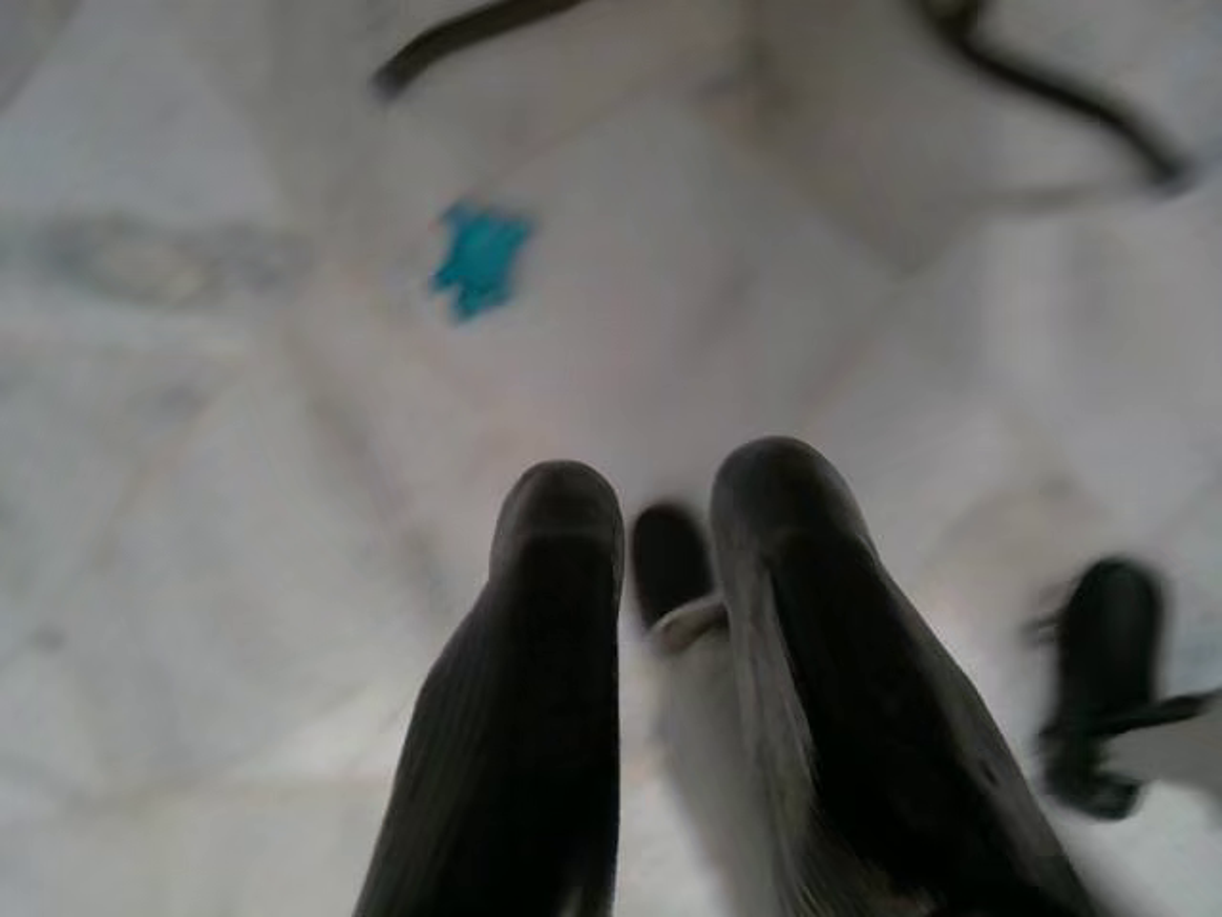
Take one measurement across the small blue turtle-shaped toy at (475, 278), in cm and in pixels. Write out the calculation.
Physical size ≈ 9.2 cm
Edge pixels: (467, 320), (491, 209)
Apparent size = √((491 − 467)² + (320 − 209)²) = 114 px
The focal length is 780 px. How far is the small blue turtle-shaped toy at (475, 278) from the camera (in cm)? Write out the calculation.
Depth = focal length × physical size ÷ apparent size = 780 × 9.2 ÷ 114 = 62.9 cm
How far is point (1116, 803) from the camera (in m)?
0.561
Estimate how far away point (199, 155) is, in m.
0.733
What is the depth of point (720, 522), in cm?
9.7
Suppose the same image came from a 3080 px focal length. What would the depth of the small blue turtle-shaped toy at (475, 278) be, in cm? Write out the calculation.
Depth = focal length × physical size ÷ apparent size = 3080 × 9.2 ÷ 114 = 248.6 cm
